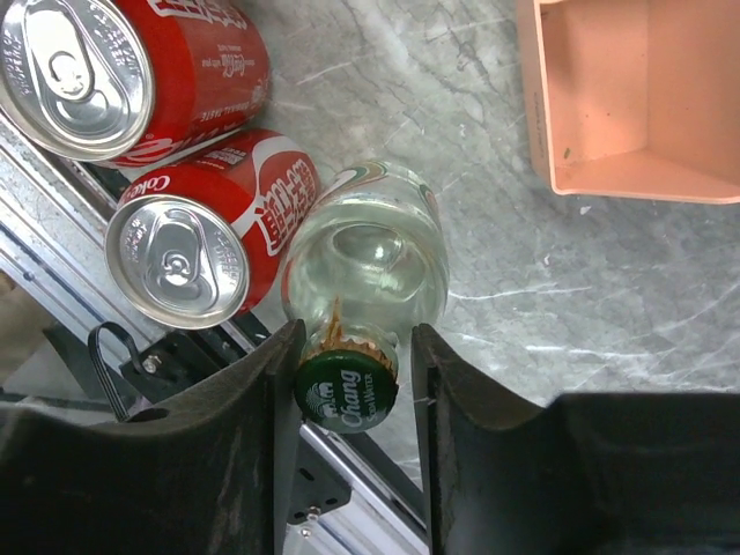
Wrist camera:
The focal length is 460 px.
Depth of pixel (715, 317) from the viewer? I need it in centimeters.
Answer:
28.6
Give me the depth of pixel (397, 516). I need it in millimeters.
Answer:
389
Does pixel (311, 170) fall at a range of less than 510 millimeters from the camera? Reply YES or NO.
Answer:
YES
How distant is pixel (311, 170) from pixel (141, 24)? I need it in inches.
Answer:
4.6
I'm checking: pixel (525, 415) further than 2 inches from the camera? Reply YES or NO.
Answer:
NO
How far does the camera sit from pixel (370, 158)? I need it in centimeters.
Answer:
25.6
